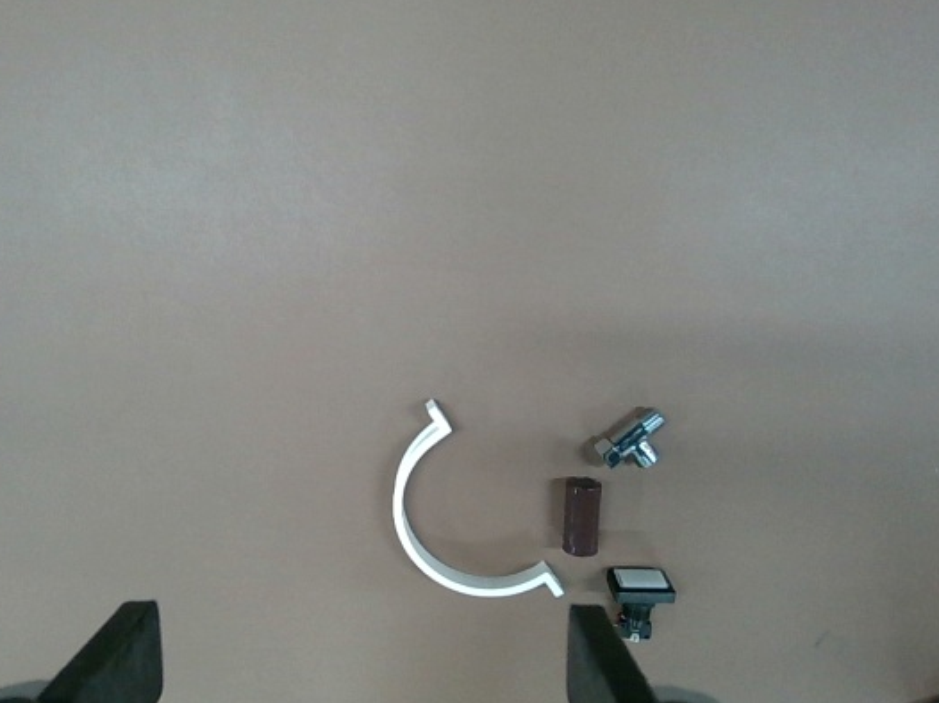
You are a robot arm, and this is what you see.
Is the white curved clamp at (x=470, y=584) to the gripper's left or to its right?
Right.
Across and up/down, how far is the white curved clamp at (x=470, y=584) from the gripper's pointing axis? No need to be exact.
Right by 6 cm, down by 15 cm.
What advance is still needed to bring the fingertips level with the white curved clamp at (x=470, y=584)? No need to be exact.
42 cm.
